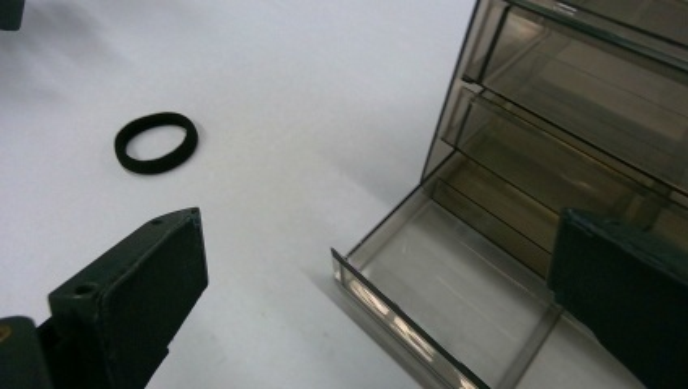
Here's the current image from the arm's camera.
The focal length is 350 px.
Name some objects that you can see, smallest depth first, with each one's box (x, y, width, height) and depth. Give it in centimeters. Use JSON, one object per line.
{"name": "clear plastic drawer organizer", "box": [333, 0, 355, 387], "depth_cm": 11.5}
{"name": "black hair tie", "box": [115, 112, 83, 63], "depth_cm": 20.2}

